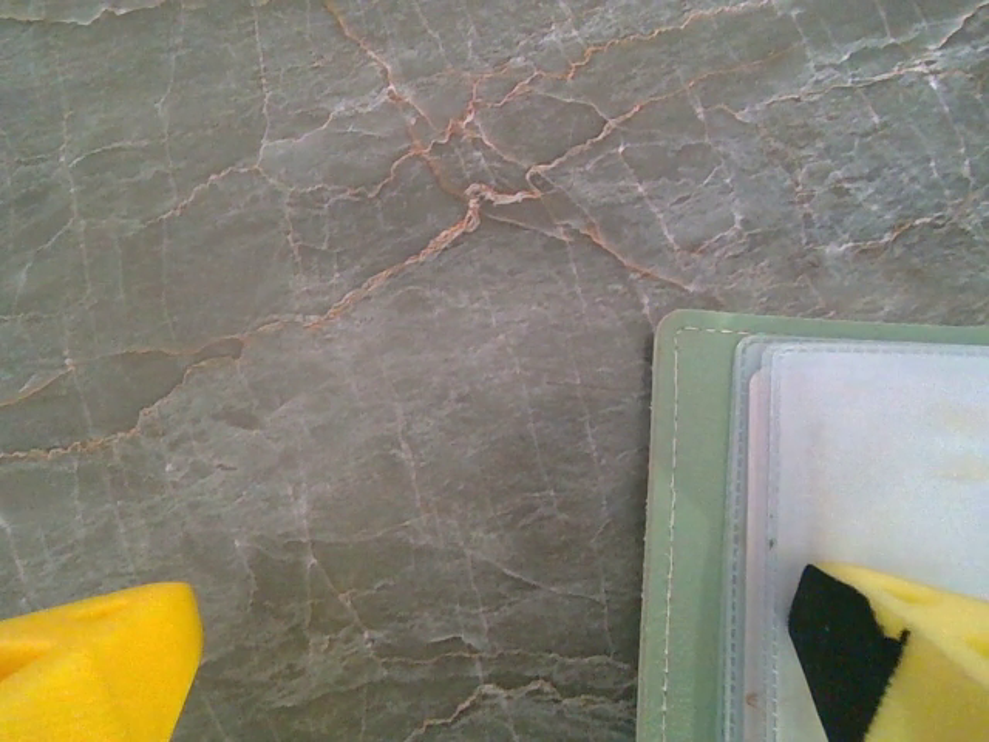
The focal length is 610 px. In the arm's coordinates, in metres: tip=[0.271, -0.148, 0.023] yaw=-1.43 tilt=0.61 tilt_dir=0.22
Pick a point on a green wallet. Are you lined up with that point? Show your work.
Green wallet: at (682, 671)
Going straight down, the gripper lands at: (500, 579)
Error right in the picture: about 0.031 m
Error up in the picture: about -0.015 m
Picture right, in the arm's axes = (cos(yaw), sin(yaw)) = (cos(-1.43), sin(-1.43)) = (0.140, -0.990)
Picture up, in the arm's axes = (-sin(yaw), cos(yaw)) = (0.990, 0.140)
Move = error right * picture right + error up * picture up = 0.031 * (0.140, -0.990) + (-0.015) * (0.990, 0.140) = (-0.011, -0.033) m
Target = tip + move = (0.271, -0.148) + (-0.011, -0.033) = (0.260, -0.181) m
Length of the move = sqrt((-0.011)^2 + (-0.033)^2) = 0.035 m
Lined up (within 0.02 m)? 0.035 >= 0.02, so no
